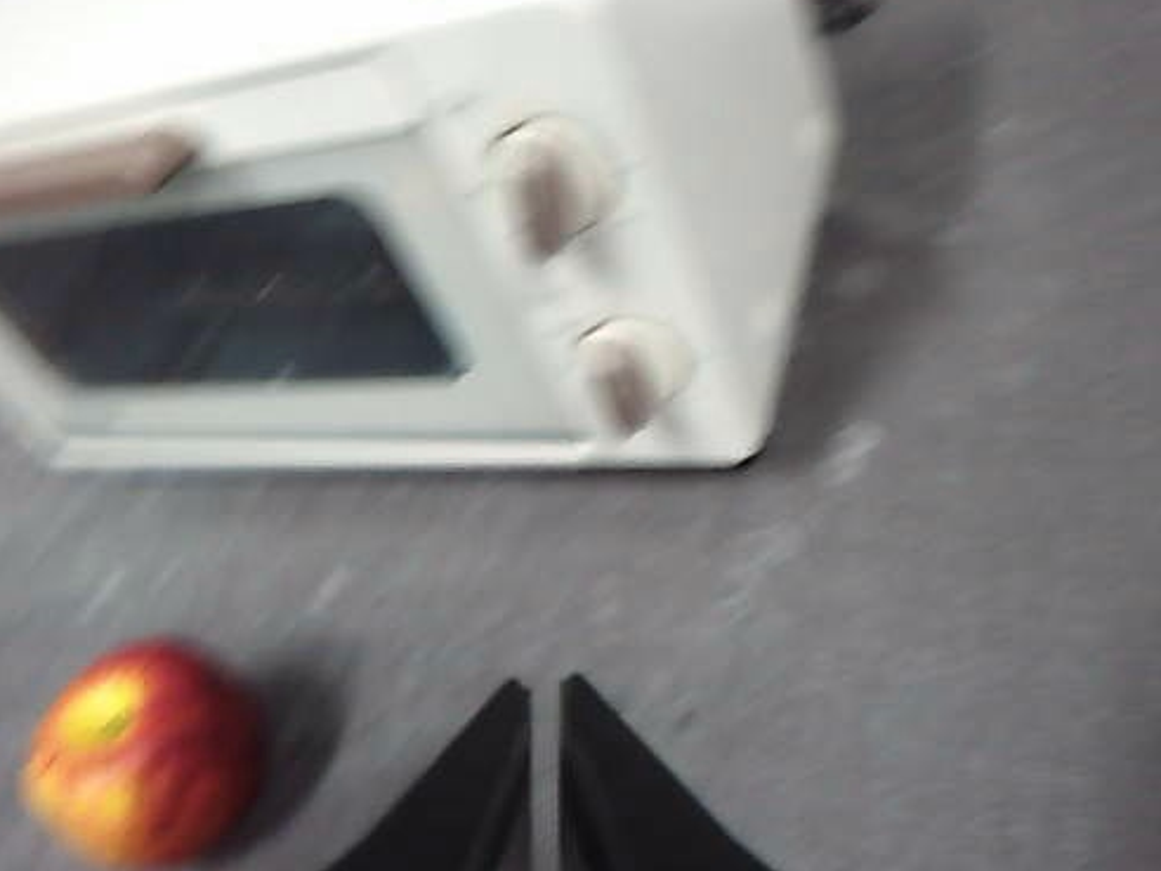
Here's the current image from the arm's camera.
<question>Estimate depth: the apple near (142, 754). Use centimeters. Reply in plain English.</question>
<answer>The estimated depth of the apple near (142, 754) from the camera is 33.8 centimeters.</answer>
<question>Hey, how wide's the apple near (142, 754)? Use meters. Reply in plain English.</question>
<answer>A gripper closing on the apple near (142, 754) needs an opening of about 0.073 meters.</answer>
